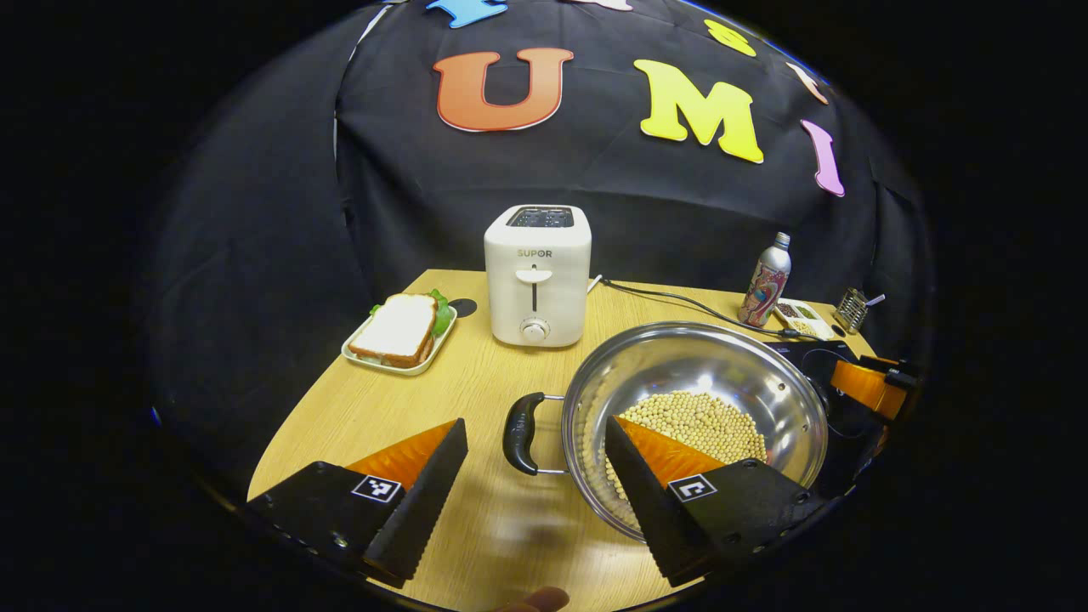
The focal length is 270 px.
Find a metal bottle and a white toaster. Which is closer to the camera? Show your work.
Metal bottle: at (772, 266), depth: about 30.3 cm
White toaster: at (538, 239), depth: about 26.3 cm
Comparison: 26.3 < 30.3
Closer: white toaster
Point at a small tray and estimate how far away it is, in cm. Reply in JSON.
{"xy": [417, 371], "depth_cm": 27.8}
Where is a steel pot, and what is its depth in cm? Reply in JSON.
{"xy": [674, 355], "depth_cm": 27.0}
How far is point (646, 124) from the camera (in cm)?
40.9
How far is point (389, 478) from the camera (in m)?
0.07
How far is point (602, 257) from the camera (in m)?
0.58
